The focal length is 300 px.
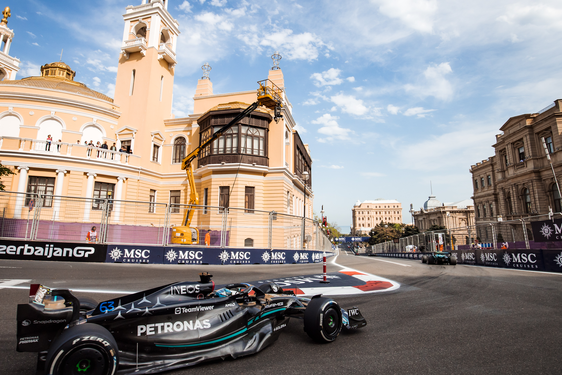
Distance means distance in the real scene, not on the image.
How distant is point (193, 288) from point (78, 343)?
1.60 meters

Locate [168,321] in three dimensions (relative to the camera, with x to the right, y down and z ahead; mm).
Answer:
(-1287, 1522, 3372)

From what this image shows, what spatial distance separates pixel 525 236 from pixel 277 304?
59.2ft

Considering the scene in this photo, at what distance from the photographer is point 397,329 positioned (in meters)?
4.72

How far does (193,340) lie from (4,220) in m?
13.5

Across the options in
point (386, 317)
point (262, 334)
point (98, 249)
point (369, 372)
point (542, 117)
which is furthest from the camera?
point (542, 117)

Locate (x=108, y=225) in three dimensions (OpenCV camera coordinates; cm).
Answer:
(-784, 171, 1339)

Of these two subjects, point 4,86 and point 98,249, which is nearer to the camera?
point 98,249

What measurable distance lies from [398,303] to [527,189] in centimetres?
4828

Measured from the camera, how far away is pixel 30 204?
1260 centimetres

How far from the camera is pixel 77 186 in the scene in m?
24.5

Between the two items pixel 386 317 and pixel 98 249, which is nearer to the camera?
pixel 386 317

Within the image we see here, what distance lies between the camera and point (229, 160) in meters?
26.8

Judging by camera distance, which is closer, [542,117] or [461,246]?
[461,246]

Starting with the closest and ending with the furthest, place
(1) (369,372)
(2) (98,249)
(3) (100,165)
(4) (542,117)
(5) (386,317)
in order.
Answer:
1. (1) (369,372)
2. (5) (386,317)
3. (2) (98,249)
4. (3) (100,165)
5. (4) (542,117)

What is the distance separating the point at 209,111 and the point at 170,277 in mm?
21288

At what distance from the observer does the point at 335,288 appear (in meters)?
8.38

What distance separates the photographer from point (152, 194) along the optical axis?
30.0 meters

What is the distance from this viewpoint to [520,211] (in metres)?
43.7

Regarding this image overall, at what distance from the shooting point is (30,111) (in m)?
25.8

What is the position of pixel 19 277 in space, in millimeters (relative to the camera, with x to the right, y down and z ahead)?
(-7119, 2461, 7943)

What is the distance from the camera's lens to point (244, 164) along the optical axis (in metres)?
26.6

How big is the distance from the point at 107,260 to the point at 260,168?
53.0 ft
